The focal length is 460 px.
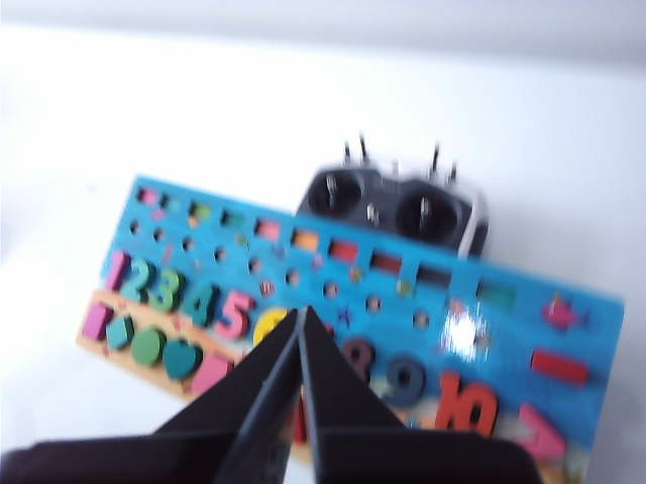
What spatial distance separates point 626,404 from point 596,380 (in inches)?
2.49

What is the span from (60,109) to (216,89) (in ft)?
0.834

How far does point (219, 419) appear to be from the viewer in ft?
0.257

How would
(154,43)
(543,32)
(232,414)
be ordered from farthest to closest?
(154,43), (543,32), (232,414)

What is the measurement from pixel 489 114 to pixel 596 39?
0.136m

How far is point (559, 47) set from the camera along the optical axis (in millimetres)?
517

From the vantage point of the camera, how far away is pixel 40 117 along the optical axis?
68.9 centimetres

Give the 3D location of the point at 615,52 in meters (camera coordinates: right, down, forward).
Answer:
(0.310, -0.203, 0.497)

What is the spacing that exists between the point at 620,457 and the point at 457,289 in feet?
0.517

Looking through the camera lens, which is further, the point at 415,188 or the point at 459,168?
the point at 459,168

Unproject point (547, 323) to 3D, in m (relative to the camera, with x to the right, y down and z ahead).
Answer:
(0.148, 0.056, 0.313)

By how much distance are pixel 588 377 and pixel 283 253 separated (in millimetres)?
241

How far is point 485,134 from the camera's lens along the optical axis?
0.490m

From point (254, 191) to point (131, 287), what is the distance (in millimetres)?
165

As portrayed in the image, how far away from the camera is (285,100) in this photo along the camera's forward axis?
0.588 meters

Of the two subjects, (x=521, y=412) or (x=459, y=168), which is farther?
(x=459, y=168)

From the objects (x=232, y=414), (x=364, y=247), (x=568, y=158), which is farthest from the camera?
(x=568, y=158)

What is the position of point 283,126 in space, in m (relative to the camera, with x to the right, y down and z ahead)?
(-0.056, -0.140, 0.564)

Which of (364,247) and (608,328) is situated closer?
(608,328)

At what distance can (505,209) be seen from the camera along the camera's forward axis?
0.438 meters

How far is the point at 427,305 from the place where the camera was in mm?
342

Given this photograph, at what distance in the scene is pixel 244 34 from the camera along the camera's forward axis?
0.676 meters

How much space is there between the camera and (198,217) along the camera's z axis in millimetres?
441
